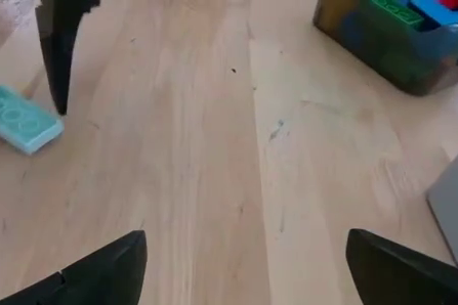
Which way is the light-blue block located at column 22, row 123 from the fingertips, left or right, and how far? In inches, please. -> 5.7 inches to the left.
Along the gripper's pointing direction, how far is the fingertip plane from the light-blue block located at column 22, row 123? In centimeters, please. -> 13.4 centimeters.
